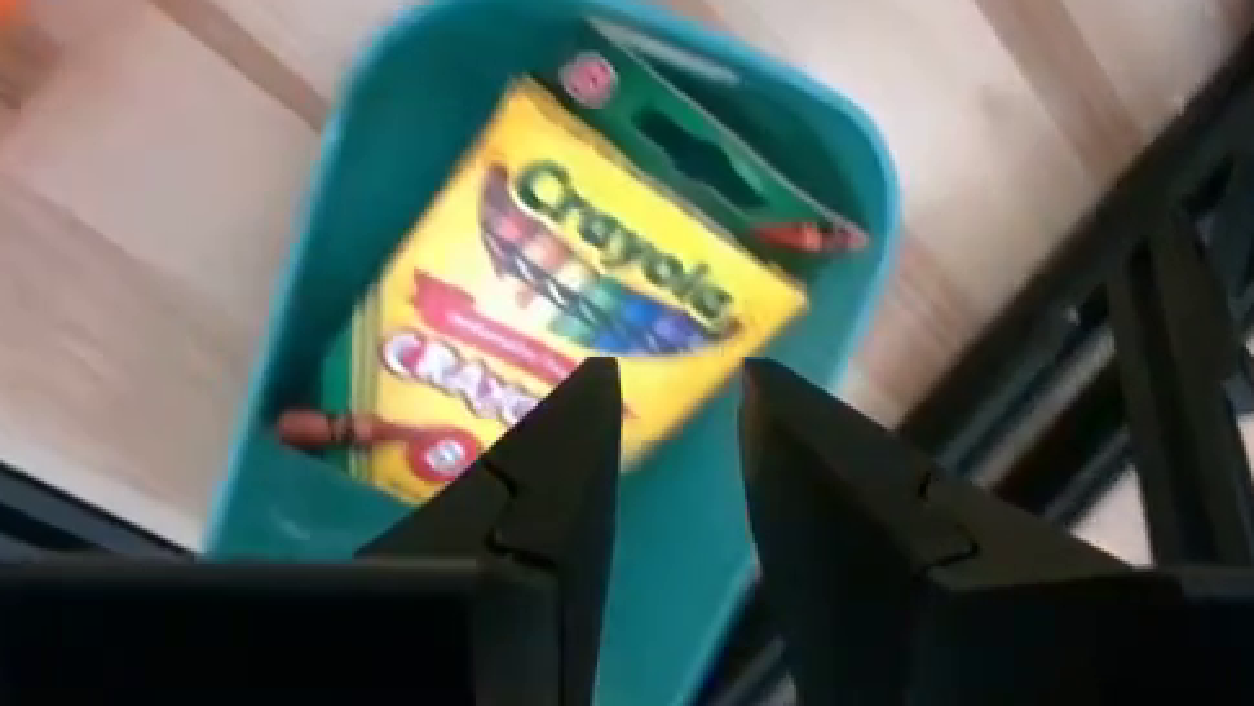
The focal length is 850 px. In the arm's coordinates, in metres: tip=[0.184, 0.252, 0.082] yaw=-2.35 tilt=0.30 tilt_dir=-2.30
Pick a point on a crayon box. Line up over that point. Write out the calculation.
Crayon box: pixel (552, 306)
Where the gripper would land: (573, 251)
Offset right in the picture ≈ -0.004 m
Offset up in the picture ≈ -0.012 m
Picture right, in the arm's axes = (cos(yaw), sin(yaw)) = (cos(-2.35), sin(-2.35)) = (-0.703, -0.711)
Picture up, in the arm's axes = (-sin(yaw), cos(yaw)) = (0.711, -0.703)
Move = offset right * picture right + offset up * picture up = -0.004 * (-0.703, -0.711) + (-0.012) * (0.711, -0.703) = (-0.006, 0.011) m
Target = tip + move = (0.184, 0.252) + (-0.006, 0.011) = (0.178, 0.263) m
Length of the move = sqrt((-0.006)^2 + 0.011^2) = 0.013 m
Lined up to begin with (within 0.02 m)? 0.013 < 0.02, so yes
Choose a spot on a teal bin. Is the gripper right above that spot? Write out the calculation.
Teal bin: pixel (355, 143)
Where the gripper would land: (573, 251)
Offset right in the picture ≈ -0.037 m
Offset up in the picture ≈ 0.016 m
Picture right, in the arm's axes = (cos(yaw), sin(yaw)) = (cos(-2.35), sin(-2.35)) = (-0.703, -0.711)
Picture up, in the arm's axes = (-sin(yaw), cos(yaw)) = (0.711, -0.703)
Move = offset right * picture right + offset up * picture up = -0.037 * (-0.703, -0.711) + 0.016 * (0.711, -0.703) = (0.037, 0.015) m
Target = tip + move = (0.184, 0.252) + (0.037, 0.015) = (0.221, 0.267) m
Length of the move = sqrt(0.037^2 + 0.015^2) = 0.040 m
Lined up (within 0.02 m)? 0.040 >= 0.02, so no
